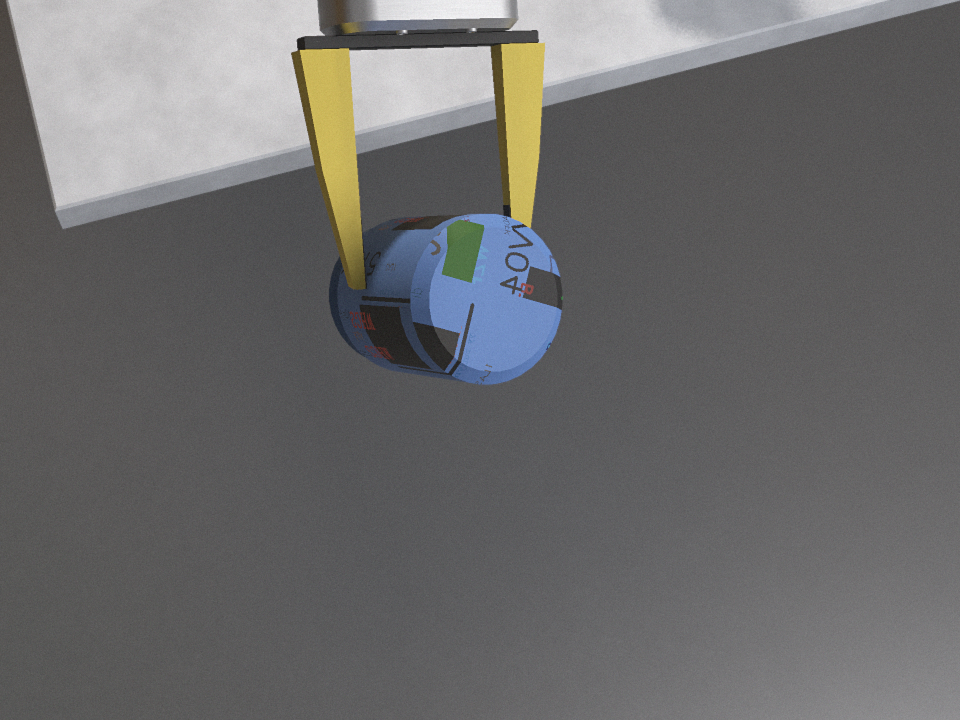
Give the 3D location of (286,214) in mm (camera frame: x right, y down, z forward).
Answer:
(-253, -190, 2199)

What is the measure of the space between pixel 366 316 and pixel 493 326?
0.217ft

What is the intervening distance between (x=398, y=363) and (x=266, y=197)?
1.483 m

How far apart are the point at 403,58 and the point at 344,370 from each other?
2.997 ft

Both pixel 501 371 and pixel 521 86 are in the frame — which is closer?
pixel 501 371

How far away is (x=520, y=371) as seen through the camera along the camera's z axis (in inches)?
28.95

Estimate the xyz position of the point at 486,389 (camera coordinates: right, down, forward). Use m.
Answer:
(0.008, 0.037, 2.102)

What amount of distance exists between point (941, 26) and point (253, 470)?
1130 mm

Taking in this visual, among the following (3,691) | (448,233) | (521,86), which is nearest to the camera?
(448,233)

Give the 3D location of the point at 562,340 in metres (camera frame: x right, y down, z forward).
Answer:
(0.104, -0.025, 2.131)

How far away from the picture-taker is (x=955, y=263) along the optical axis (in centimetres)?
218.4

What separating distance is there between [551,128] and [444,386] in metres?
0.403

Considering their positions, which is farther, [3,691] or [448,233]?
[3,691]

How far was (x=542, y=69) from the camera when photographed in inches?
30.82

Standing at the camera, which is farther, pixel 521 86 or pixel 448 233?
pixel 521 86

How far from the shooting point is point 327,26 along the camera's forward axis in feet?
2.428

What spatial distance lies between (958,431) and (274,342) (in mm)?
861

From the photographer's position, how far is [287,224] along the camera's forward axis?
86.36 inches

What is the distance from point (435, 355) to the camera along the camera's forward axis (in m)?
0.717

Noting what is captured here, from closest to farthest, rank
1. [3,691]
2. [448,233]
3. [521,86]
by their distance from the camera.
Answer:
[448,233] < [521,86] < [3,691]

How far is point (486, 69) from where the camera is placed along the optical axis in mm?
1232

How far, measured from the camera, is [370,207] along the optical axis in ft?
7.236

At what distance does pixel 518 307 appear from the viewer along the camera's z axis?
0.729 metres
